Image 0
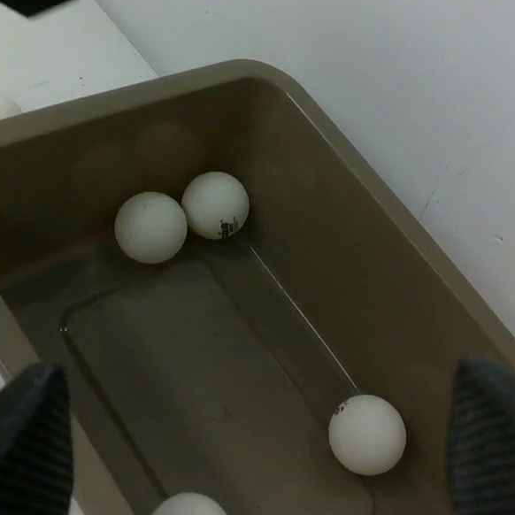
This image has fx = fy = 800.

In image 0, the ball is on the right.
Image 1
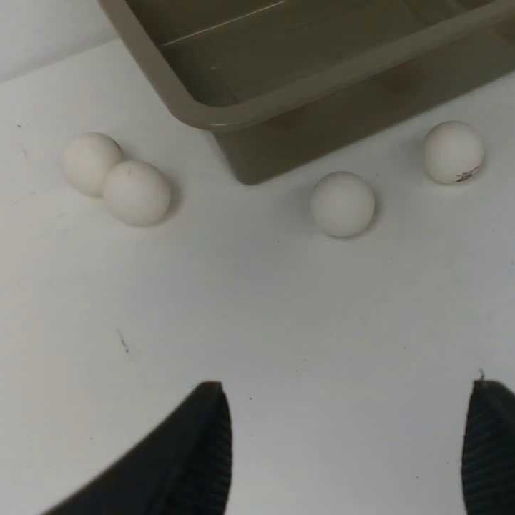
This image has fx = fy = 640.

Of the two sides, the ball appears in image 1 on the right.
